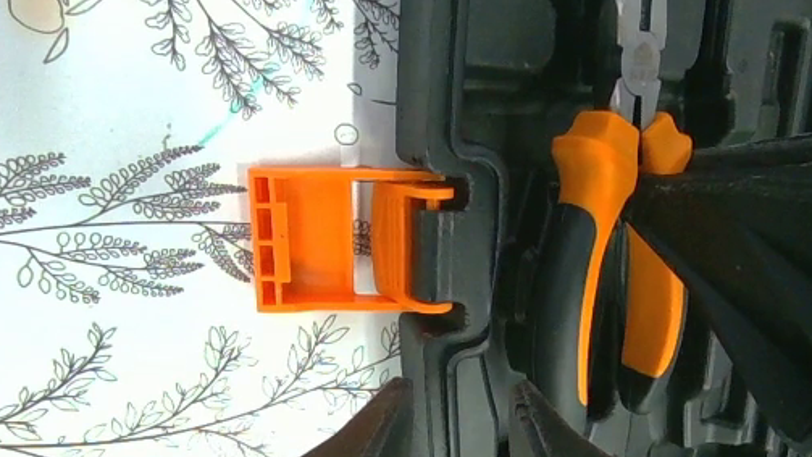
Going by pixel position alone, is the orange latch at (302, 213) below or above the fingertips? above
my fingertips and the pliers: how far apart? 0.071m
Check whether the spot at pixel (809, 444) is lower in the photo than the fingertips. yes
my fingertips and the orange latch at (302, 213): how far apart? 0.060m
